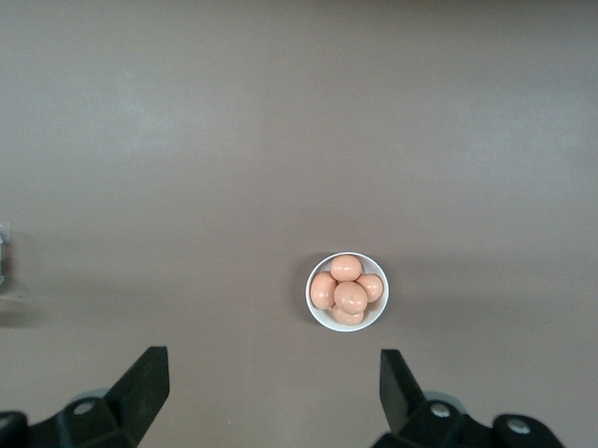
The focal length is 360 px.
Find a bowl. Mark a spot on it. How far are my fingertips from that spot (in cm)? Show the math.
Where the fingertips would meet: pixel (277, 356), depth ≈ 16.4 cm
Bowl: pixel (375, 308), depth ≈ 53.2 cm
Ahead = object depth - fingertip depth = 53.2 - 16.4 = 36.8 cm
Right of the fingertips ≈ 11.9 cm
Down from the fingertips ≈ 6.3 cm
Distance = √(ahead² + right² + down²) = √(36.8² + 11.9² + 6.3²) = 39.2 cm
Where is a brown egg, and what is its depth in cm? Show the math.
Location: (370, 282)
Edges: (364, 274), (378, 297)
Size in the image = √((378 - 364)² + (297 - 274)²) = 27 px
Actual size ≈ 3.8 cm
Distance = focal length · actual size / size in the image = 360 · 3.8 / 27 = 50.7 cm
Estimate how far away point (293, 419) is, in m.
0.60
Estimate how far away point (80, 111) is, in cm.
52.2
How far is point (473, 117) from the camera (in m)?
0.53
